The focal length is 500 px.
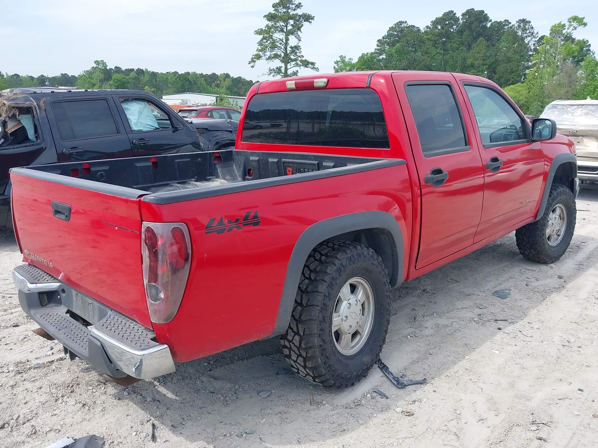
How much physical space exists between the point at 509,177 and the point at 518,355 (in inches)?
64.1

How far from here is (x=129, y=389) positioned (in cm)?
313

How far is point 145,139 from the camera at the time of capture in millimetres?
6904

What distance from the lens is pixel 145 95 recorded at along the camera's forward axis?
7124 mm

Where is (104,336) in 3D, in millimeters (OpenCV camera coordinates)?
(-934, 540, 2381)

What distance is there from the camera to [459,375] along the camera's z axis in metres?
3.30

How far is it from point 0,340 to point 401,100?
345 cm

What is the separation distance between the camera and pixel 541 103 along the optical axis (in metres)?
39.9

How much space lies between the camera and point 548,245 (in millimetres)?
5374

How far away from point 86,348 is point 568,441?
259 centimetres

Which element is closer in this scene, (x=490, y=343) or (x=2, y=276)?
(x=490, y=343)

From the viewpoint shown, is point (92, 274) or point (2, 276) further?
point (2, 276)

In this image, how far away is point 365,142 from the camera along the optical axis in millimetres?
3645

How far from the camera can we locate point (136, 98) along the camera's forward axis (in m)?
7.04

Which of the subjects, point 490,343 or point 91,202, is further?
point 490,343

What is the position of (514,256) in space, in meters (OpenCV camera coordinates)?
(2.48, 0.37, 5.76)

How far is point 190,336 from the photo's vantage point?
7.66ft

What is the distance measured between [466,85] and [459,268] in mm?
2066

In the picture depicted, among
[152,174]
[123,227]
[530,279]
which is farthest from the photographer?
[530,279]

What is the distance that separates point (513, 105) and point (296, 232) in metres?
3.12

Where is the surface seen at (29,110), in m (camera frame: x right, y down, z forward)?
(-3.40, -1.44, 6.23)

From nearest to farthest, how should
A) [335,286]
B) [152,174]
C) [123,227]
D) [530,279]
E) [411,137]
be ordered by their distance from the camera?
1. [123,227]
2. [335,286]
3. [411,137]
4. [152,174]
5. [530,279]

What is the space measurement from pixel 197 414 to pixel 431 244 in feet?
6.57
